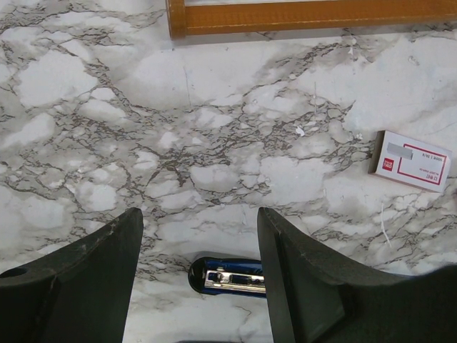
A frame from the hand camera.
the box at (412, 162) lateral side vs the fingertips - Right
the box at (412, 162) forward distance from tips along the gripper's axis - 3.8 inches
